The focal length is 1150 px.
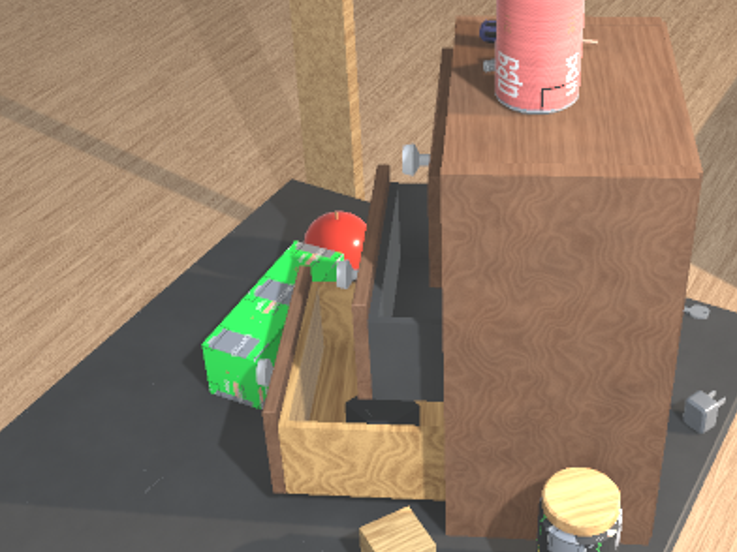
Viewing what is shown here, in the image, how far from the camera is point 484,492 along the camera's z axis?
1022 mm

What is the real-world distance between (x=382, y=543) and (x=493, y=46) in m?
0.439

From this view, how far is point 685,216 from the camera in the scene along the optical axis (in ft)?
2.692

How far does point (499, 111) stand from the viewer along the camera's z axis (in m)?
0.887

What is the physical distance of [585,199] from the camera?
821 millimetres

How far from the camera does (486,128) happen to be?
86.8 cm

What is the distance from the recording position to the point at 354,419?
110.2 centimetres

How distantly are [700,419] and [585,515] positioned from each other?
267 mm

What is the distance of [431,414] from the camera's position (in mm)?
1158

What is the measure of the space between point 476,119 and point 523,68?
0.179 ft

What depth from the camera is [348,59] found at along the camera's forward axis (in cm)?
243.8

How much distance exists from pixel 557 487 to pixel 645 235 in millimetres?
234

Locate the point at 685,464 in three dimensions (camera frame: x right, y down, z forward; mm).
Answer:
(306, 182, 1114)

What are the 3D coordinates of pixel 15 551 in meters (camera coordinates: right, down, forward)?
(-0.324, 0.252, 1.074)

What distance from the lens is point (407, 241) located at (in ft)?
3.757

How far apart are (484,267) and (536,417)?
163 millimetres

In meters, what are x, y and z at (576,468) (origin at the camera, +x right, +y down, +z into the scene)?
(0.172, 0.159, 0.958)
